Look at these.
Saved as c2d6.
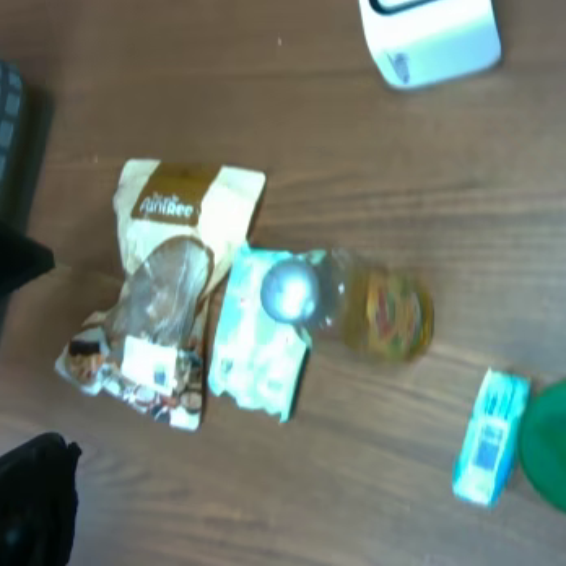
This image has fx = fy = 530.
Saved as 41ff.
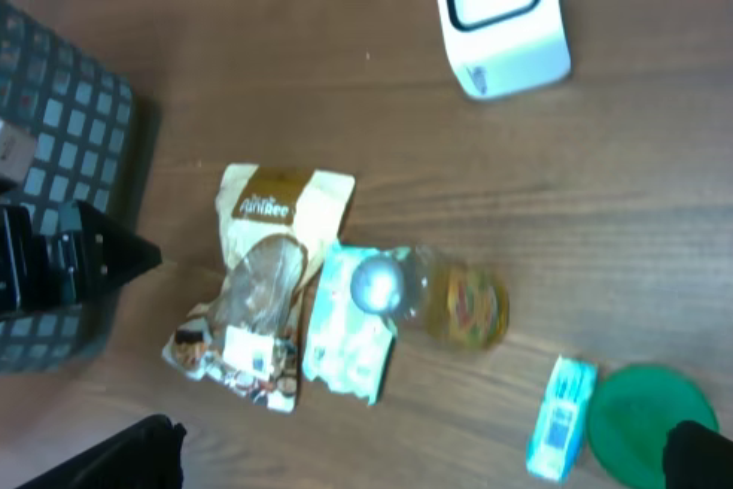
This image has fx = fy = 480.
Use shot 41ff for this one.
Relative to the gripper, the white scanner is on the right.
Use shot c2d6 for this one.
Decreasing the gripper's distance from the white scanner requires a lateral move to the right.
